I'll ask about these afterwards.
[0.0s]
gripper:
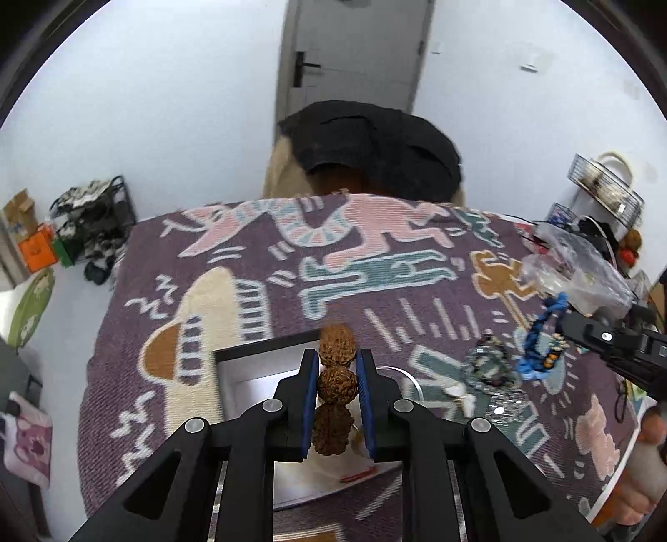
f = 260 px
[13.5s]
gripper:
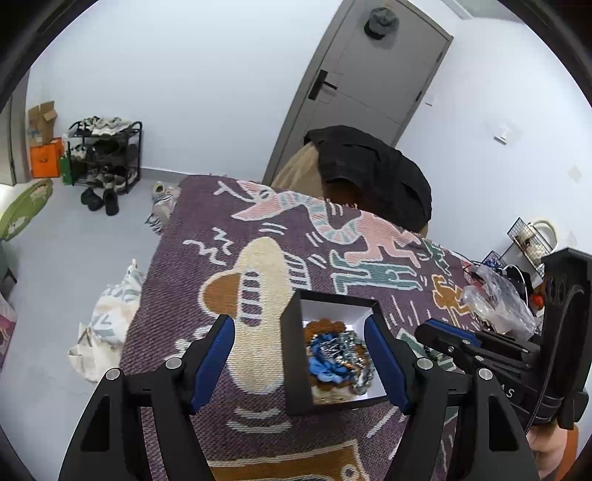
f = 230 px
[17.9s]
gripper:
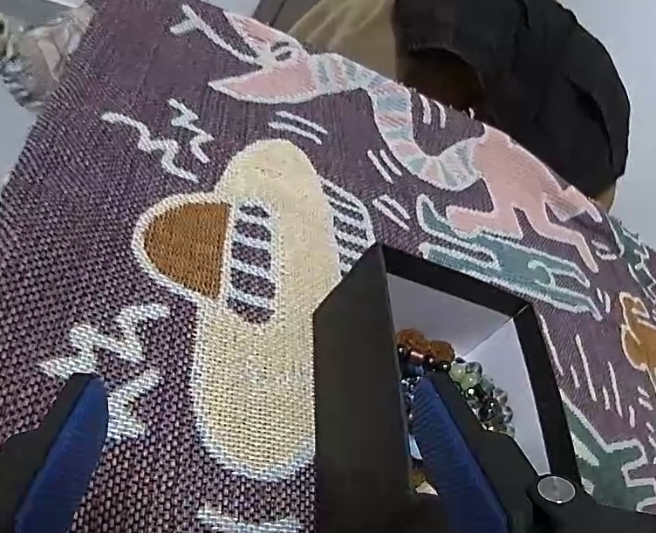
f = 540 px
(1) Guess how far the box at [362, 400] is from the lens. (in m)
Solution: 0.205 m
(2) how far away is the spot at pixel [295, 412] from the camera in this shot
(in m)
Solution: 0.229 m
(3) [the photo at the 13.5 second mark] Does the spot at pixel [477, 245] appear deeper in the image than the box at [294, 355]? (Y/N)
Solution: Y
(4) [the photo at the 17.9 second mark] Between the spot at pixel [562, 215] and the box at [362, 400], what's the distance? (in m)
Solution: 0.433 m
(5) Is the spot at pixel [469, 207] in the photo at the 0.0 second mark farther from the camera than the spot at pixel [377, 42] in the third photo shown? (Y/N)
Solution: Y
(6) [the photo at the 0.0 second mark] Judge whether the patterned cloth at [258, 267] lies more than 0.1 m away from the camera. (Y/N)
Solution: Y
